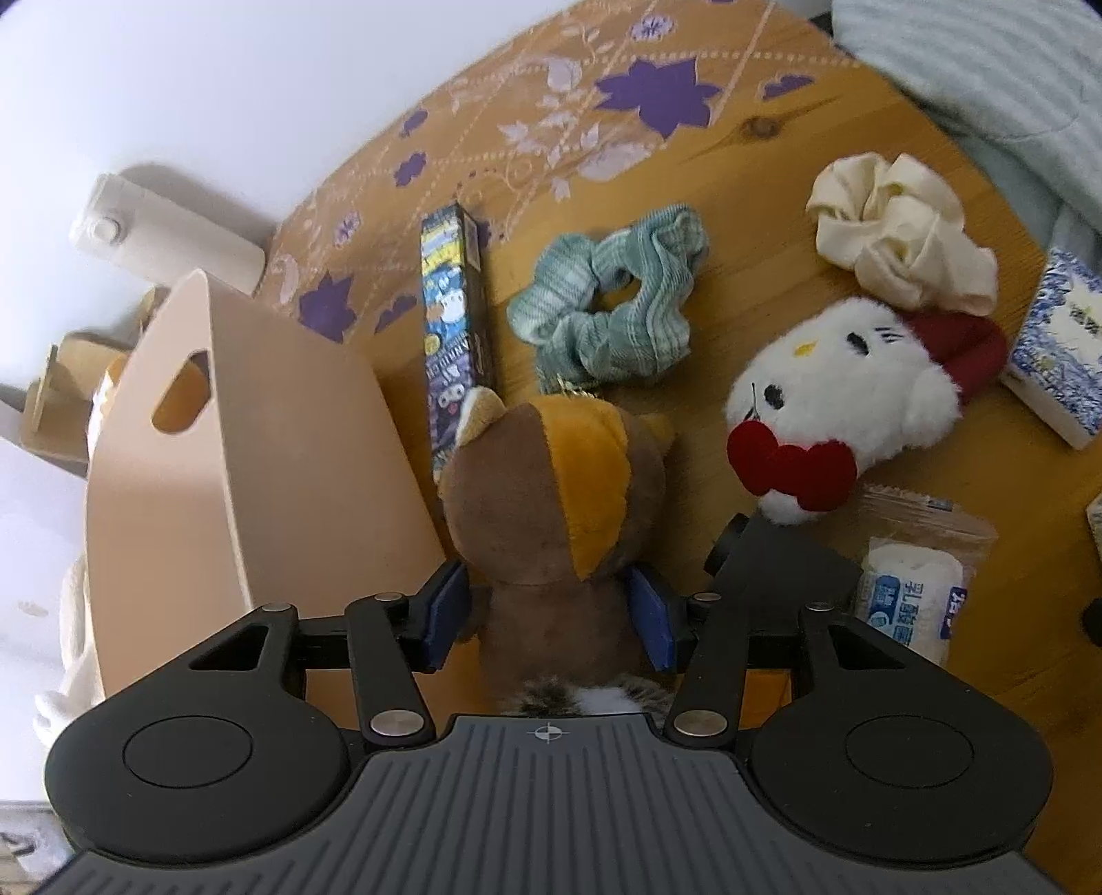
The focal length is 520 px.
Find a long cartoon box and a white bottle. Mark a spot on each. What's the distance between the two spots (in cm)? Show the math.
Long cartoon box: pixel (455, 310), depth ≈ 21.1 cm
White bottle: pixel (166, 241), depth ≈ 26.7 cm
Gap across the image ≈ 24.9 cm
Depth gap = 26.7 - 21.1 = 5.6 cm
Distance = sqrt(gap across the image^2 + depth gap^2) = sqrt(24.9^2 + 5.6^2) = 25.5 cm
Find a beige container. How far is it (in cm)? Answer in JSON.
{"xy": [242, 448], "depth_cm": 12.8}
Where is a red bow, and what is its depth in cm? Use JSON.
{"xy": [824, 475], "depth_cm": 11.9}
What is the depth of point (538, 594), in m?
0.13
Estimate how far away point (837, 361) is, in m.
0.12
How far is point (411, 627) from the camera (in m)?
0.10
